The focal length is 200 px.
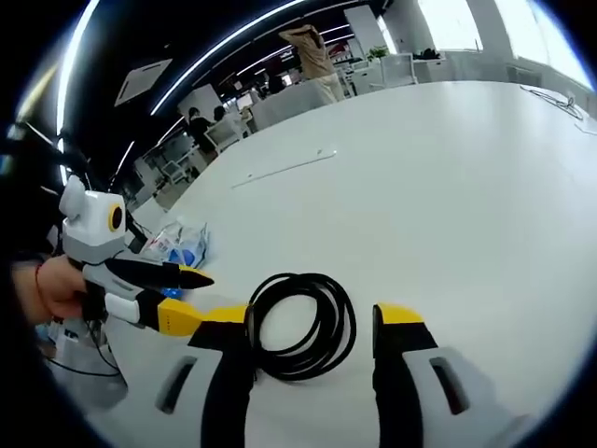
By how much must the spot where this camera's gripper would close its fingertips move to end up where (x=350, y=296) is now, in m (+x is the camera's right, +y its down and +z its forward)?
(0.027, 0.017, 0.041)

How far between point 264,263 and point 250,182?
28.7 centimetres

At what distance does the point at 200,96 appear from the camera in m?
3.923

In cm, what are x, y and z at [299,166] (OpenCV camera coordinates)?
(-1.9, -11.1, 41.4)

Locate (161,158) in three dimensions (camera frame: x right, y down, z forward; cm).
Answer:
(-388.4, -158.4, 396.1)

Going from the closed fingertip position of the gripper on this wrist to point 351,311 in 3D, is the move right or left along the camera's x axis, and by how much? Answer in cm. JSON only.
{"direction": "right", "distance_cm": 2.5}

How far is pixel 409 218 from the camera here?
0.202 metres

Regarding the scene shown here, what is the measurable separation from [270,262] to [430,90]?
0.827 metres

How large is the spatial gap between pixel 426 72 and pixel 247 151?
114.77 inches

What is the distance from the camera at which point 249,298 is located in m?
0.213

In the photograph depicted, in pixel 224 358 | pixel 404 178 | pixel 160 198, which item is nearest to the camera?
pixel 224 358

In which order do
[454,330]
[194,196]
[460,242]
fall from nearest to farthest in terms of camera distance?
[454,330]
[460,242]
[194,196]

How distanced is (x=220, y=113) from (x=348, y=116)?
292.1 centimetres

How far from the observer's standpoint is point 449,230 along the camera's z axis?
167mm

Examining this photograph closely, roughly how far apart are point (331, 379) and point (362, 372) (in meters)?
0.025

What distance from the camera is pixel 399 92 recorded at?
0.617m

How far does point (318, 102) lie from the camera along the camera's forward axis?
0.962 m

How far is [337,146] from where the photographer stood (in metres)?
0.419

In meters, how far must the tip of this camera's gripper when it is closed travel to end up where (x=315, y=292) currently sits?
0.054

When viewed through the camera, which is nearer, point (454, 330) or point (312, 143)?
point (454, 330)

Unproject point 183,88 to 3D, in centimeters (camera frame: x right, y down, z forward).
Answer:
(-333.7, -345.6, 357.3)

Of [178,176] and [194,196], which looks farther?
[178,176]

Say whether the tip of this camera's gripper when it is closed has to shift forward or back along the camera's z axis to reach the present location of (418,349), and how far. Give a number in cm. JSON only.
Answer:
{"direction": "back", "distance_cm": 6.9}

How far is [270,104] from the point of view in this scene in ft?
3.354

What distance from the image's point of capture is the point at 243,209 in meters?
0.381

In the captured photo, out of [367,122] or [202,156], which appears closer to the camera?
[367,122]

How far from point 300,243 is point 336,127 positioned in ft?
1.356
